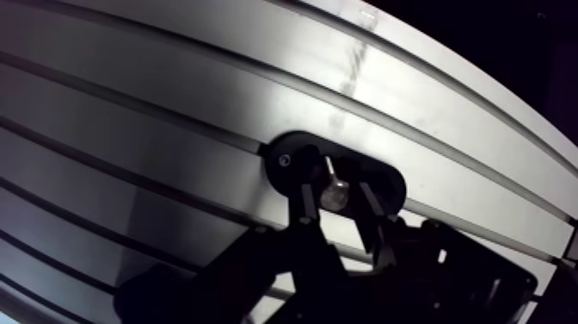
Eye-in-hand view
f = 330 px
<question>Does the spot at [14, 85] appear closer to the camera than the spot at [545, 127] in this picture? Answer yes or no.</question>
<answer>Yes.</answer>
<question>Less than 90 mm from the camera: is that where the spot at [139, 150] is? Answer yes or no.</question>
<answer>No.</answer>
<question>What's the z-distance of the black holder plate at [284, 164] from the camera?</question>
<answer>Roughly 214 mm.</answer>
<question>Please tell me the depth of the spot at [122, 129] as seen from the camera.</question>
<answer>Roughly 210 mm.</answer>
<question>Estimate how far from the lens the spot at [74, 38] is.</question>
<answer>Roughly 194 mm.</answer>
